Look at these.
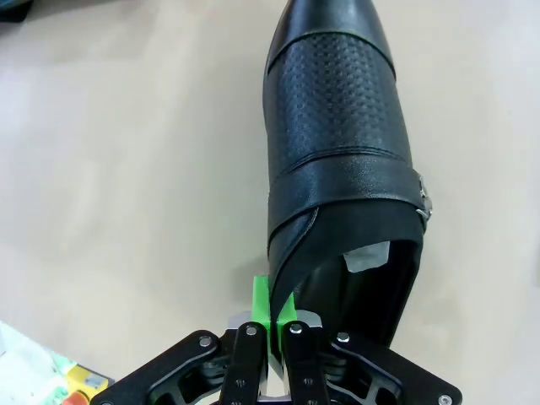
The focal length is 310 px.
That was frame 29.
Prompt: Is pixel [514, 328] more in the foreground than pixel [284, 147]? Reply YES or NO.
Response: NO

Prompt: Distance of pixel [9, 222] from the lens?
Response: 26.8 cm

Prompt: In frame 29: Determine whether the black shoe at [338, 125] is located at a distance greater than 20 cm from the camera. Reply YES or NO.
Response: NO

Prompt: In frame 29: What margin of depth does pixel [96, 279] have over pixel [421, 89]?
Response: 4.0 cm

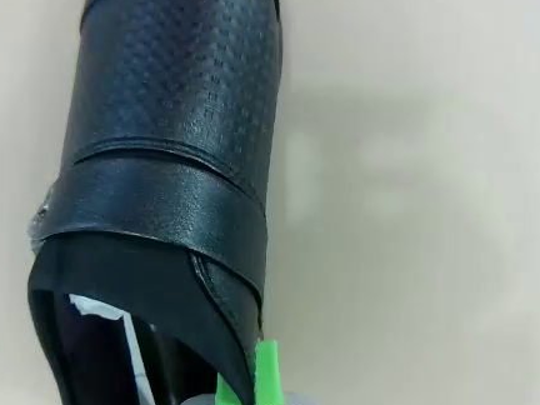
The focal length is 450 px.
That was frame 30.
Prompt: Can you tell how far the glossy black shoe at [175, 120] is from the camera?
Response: 11.5 cm

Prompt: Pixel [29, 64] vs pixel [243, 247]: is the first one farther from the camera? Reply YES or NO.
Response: YES

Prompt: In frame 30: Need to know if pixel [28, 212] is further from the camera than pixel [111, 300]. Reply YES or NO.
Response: YES

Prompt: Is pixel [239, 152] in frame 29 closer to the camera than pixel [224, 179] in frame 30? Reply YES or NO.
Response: NO

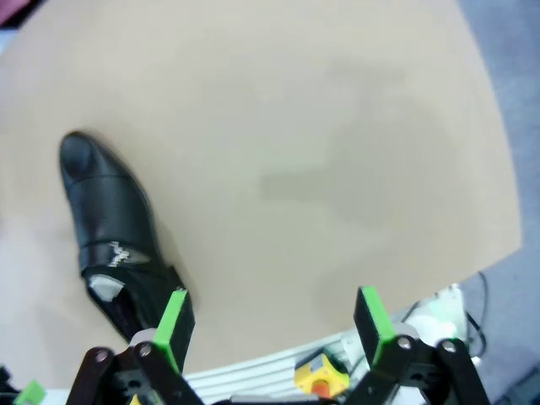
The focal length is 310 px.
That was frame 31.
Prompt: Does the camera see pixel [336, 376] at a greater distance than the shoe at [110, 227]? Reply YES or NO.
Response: YES

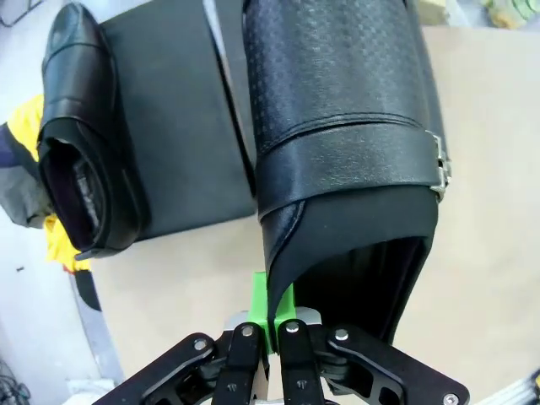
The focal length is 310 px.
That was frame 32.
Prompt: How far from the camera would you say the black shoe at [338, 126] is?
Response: 9.4 cm

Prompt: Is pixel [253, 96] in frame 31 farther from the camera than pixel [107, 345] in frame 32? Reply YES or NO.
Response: NO

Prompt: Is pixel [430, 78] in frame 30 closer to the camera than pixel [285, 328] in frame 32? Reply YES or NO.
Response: NO

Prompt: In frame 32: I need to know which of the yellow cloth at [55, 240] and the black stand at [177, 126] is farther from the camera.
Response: The yellow cloth

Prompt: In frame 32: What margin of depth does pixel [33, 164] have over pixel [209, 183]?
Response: 30.6 cm

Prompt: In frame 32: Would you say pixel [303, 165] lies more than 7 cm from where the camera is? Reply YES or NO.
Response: YES

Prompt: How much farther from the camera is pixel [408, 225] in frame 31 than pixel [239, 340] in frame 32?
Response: 22.6 cm

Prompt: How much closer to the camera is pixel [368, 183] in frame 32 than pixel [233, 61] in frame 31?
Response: 20.0 cm

